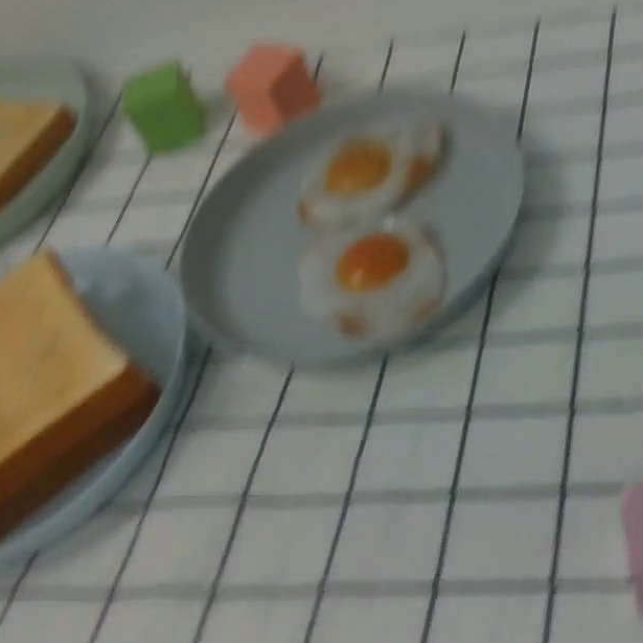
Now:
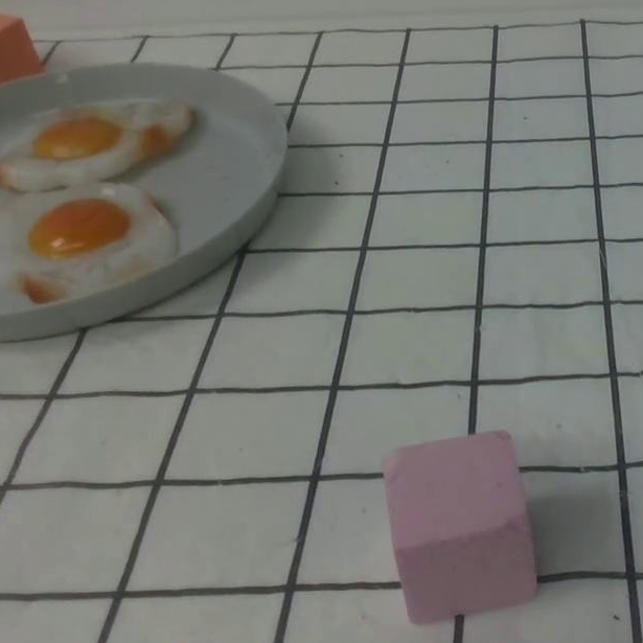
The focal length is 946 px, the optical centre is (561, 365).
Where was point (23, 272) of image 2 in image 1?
[337, 308]
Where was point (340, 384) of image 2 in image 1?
[575, 408]
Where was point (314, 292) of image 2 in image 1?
[549, 320]
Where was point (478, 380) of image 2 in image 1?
out of view
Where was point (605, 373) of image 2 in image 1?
out of view
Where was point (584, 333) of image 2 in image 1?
out of view
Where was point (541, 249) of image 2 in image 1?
out of view
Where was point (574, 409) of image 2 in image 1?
out of view
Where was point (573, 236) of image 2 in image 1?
out of view
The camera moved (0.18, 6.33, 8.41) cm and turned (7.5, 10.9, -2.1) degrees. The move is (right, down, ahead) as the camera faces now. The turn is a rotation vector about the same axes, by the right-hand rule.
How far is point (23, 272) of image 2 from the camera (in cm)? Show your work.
Match in image 1: (337, 308)
Lens distortion: small
Without the rotation = (337, 308) rotated by (-7.5, -10.9, 2.1) degrees = (135, 421)
Shift in y = 421 - 272 = 149 px
Pixels from centre = 421 - 365 = 56 px
Depth = (focal length * move down - pixels from centre * move ahead) / shift = (946 * 6.33 - 56 * 8.41) / 149 = (5988.18 - 470.96) / 149 = 5517.22 / 149 = 37.0 cm
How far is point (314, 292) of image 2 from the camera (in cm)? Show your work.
Match in image 1: (549, 320)
Lens distortion: small
Without the rotation = (549, 320) rotated by (-7.5, -10.9, 2.1) degrees = (365, 441)
Shift in y = 441 - 292 = 149 px
Pixels from centre = 441 - 365 = 76 px
Depth = (focal length * move down - pixels from centre * move ahead) / shift = (946 * 6.33 - 76 * 8.41) / 149 = (5988.18 - 639.16) / 149 = 5349.02 / 149 = 35.9 cm
